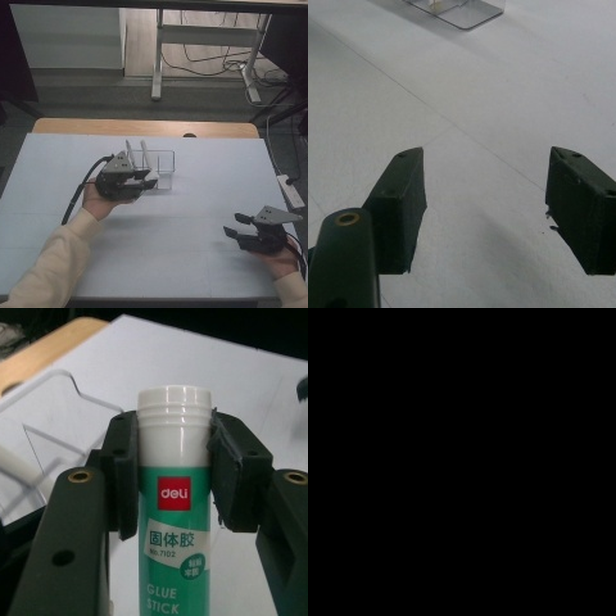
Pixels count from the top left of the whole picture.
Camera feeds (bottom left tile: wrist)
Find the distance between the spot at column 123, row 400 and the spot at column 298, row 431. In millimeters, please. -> 208 mm
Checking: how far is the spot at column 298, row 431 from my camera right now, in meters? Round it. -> 0.32 m
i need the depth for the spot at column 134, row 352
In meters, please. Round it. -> 0.43 m
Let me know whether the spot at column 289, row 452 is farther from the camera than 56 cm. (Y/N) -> N
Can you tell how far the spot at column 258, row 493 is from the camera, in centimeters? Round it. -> 7 cm
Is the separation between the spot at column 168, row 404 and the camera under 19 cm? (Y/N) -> Y
